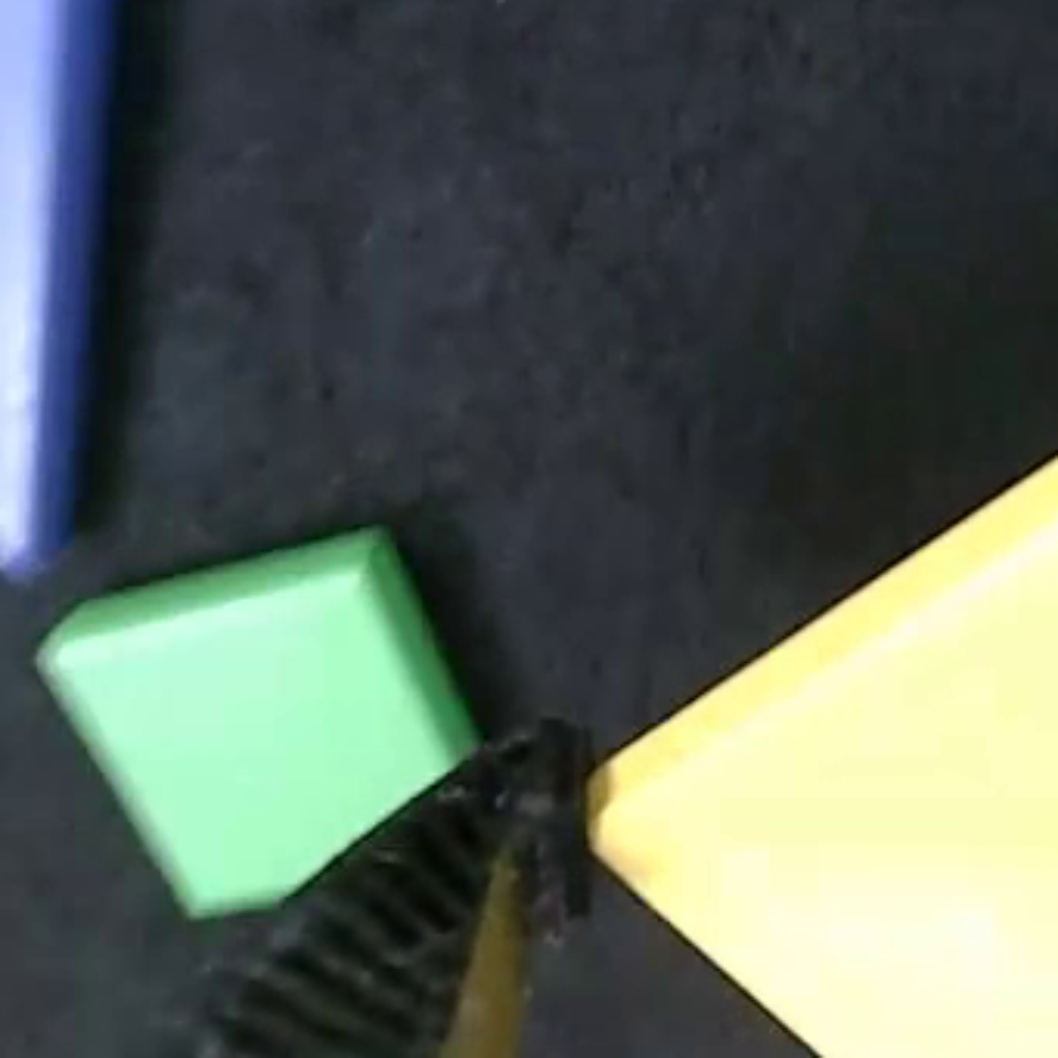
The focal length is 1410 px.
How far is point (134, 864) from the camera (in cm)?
15.6
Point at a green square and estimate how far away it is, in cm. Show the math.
Position in the image: (262, 705)
Edges: (117, 790), (420, 608)
Span in pixels = √((420 - 117)² + (790 - 608)²) = 353 px
True span ≈ 3.6 cm
Distance from the camera = focal length × true span / span in pixels = 1410 × 3.6 / 353 = 14.4 cm
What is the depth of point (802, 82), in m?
0.117
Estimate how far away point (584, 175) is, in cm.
12.1
